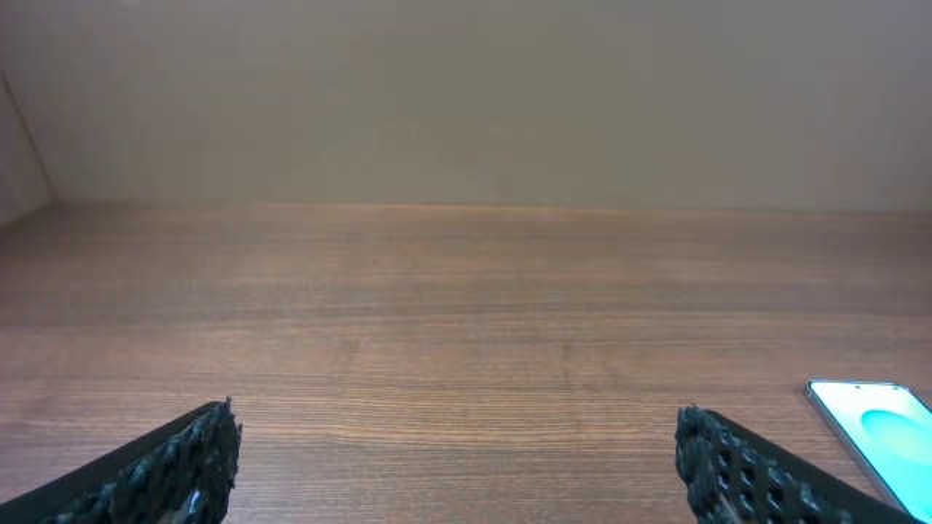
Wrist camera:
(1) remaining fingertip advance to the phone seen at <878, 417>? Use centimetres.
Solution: 16.7
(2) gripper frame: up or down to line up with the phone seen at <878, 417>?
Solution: down
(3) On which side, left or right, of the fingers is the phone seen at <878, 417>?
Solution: right
